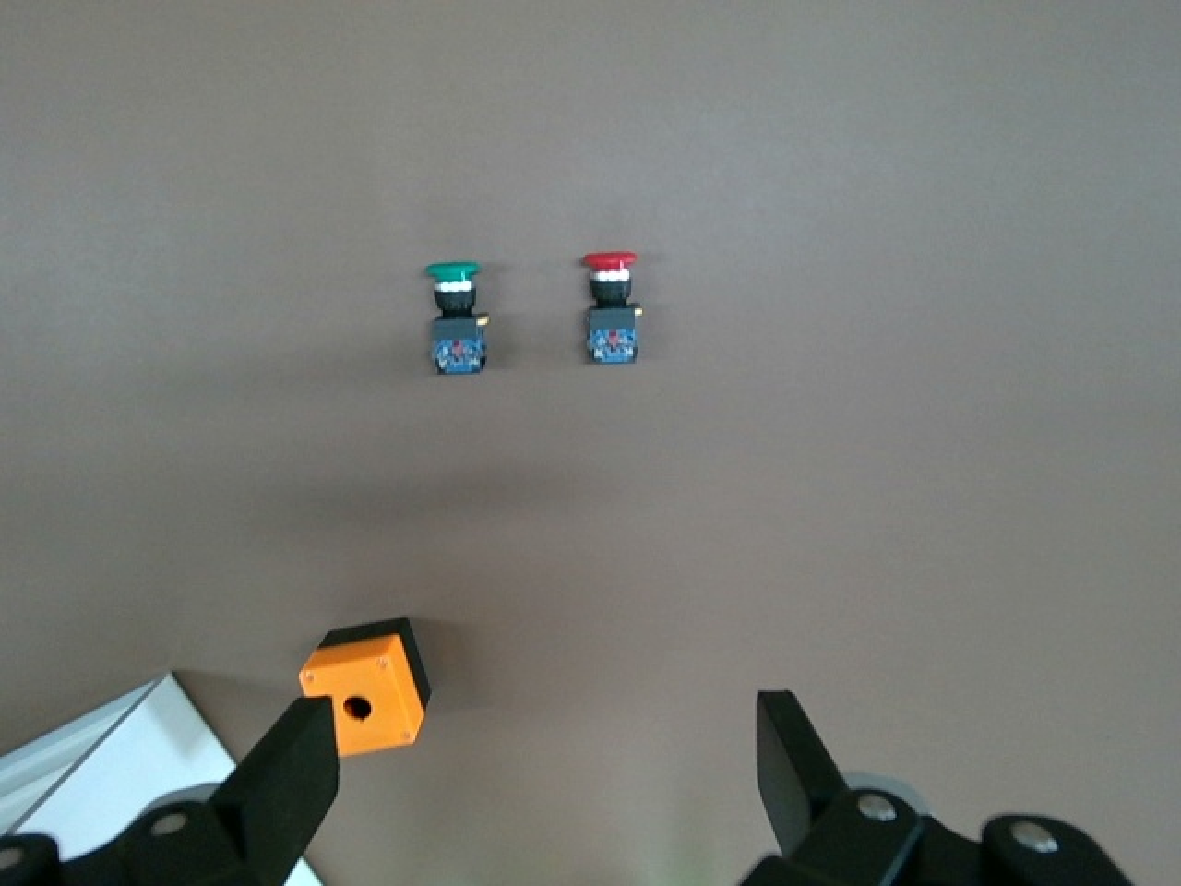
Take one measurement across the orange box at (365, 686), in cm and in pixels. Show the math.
Actual size ≈ 9.8 cm
Endpoints: (354, 628), (377, 749)
Size in pixels = √((377 − 354)² + (749 − 628)²) = 123 px
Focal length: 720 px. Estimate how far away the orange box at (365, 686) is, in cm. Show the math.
Distance = focal length × actual size ÷ size in pixels = 720 × 9.8 ÷ 123 = 57.4 cm
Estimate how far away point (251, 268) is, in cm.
52.5
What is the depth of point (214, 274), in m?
0.53
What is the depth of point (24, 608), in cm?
59.4
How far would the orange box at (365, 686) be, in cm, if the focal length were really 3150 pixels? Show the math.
Distance = focal length × actual size ÷ size in pixels = 3150 × 9.8 ÷ 123 = 251.0 cm
